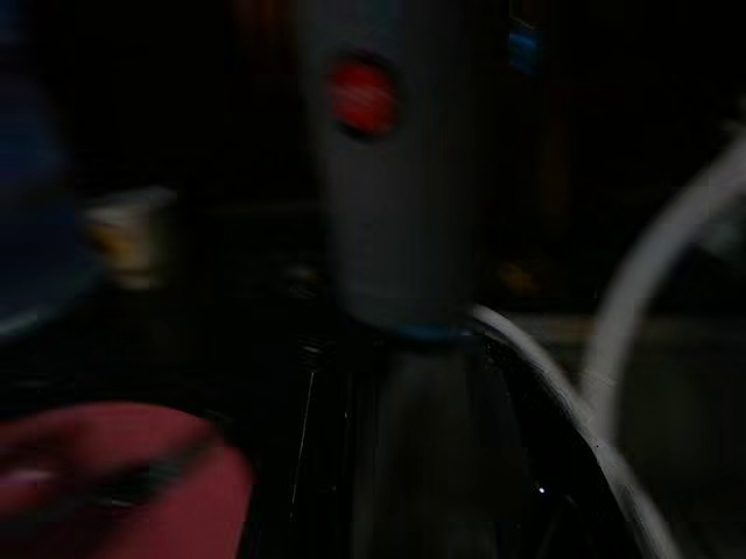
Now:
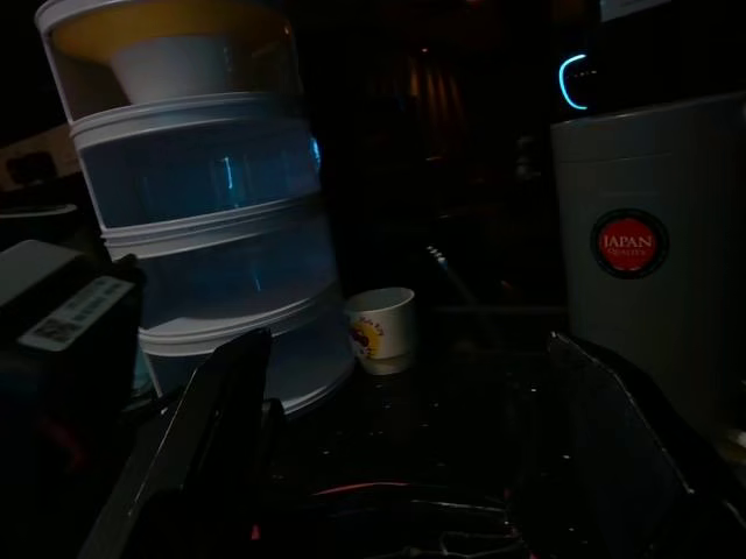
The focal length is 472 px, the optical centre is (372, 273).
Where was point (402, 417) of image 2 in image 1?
[149, 331]
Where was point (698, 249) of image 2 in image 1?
[433, 102]
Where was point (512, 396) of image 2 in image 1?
[279, 296]
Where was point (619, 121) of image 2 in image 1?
out of view
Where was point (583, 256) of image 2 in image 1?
[323, 117]
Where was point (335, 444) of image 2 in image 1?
[52, 371]
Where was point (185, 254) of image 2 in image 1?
out of view
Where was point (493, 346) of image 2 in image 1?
[270, 249]
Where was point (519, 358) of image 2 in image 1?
[297, 259]
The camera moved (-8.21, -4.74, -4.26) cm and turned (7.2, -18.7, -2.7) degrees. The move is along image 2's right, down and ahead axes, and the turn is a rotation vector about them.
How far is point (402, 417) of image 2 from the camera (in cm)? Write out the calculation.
In image 1: (149, 331)
Lens distortion: small
Corrected for the turn = (149, 331) rotated by (-7.2, 18.7, 2.7) degrees = (311, 378)
Shift in x = 311 - 402 = -91 px
Pixels from centre = 311 - 372 = -61 px
Depth = (focal length * move right - pixels from centre * move ahead) / shift = (472 * (-8.21) - (-61) * (-4.26)) / (-91) = (-3875.12 - 259.86) / (-91) = -4134.98 / (-91) = 45.4 cm
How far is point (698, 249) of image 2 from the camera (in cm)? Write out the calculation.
In image 1: (433, 102)
Lens distortion: small
Corrected for the turn = (433, 102) rotated by (-7.2, 18.7, 2.7) degrees = (605, 160)
Shift in x = 605 - 698 = -93 px
Pixels from centre = 605 - 372 = 233 px
Depth = (focal length * move right - pixels from centre * move ahead) / shift = (472 * (-8.21) - 233 * (-4.26)) / (-93) = (-3875.12 - (-992.58)) / (-93) = -2882.54 / (-93) = 31.0 cm
